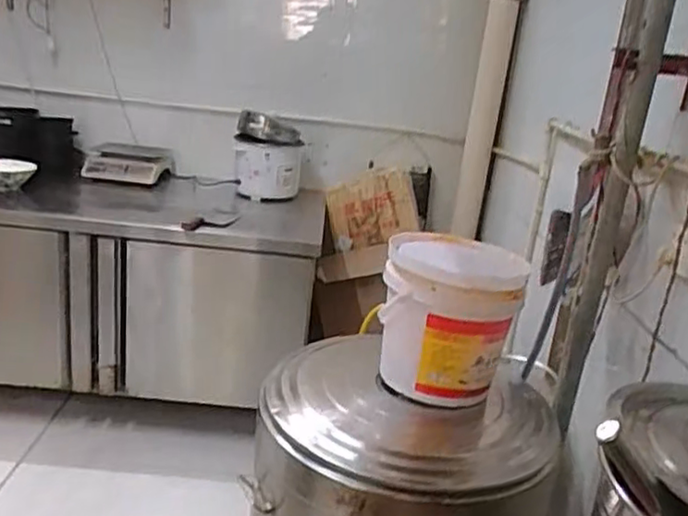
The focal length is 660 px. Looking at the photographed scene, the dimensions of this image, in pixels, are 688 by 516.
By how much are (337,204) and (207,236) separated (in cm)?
59.8

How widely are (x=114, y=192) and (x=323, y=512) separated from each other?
5.312 feet

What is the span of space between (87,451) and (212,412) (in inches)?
16.00

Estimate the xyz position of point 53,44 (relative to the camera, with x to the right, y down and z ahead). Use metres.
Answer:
(-0.919, -0.674, 2.080)

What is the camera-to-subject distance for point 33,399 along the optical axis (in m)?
2.243

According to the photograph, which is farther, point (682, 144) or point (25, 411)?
point (25, 411)

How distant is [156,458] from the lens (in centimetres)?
213.9

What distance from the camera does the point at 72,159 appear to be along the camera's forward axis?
7.539ft

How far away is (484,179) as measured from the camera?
2.600 m

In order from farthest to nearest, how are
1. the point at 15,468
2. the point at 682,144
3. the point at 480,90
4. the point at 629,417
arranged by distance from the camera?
the point at 480,90, the point at 15,468, the point at 682,144, the point at 629,417

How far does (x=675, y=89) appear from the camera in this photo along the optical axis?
1.209 m

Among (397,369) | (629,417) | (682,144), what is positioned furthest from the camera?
(682,144)

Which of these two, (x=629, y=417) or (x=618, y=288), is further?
(x=618, y=288)

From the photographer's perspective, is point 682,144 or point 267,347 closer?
point 682,144

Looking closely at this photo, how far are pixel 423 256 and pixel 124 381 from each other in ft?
4.602

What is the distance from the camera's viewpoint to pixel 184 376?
7.072ft

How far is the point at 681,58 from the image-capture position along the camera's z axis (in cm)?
118.2

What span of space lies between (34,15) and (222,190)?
79.5 cm

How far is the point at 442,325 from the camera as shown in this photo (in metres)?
1.064

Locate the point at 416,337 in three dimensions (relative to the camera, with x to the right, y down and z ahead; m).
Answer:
(0.120, 0.132, 1.087)

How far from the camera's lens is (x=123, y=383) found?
214.1 cm

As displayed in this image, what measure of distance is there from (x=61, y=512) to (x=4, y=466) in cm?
26.5

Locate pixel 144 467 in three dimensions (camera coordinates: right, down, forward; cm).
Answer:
(-63.5, 66.7, 209.6)
